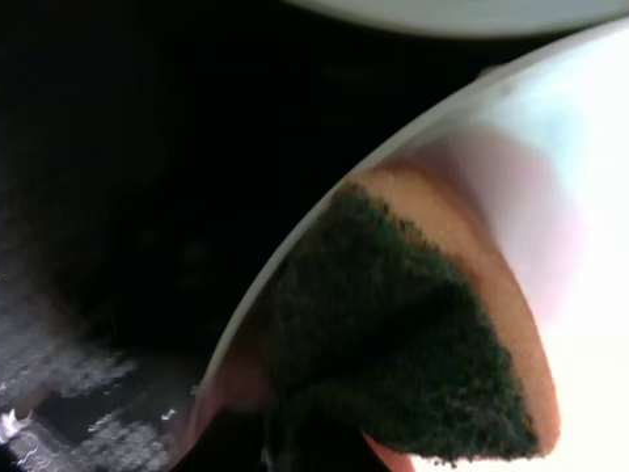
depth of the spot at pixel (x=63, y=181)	74 millimetres
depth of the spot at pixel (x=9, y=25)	65 millimetres
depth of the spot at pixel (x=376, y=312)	80 millimetres
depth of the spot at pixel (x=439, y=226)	80 millimetres
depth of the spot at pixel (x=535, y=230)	85 millimetres
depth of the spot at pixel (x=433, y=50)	75 millimetres
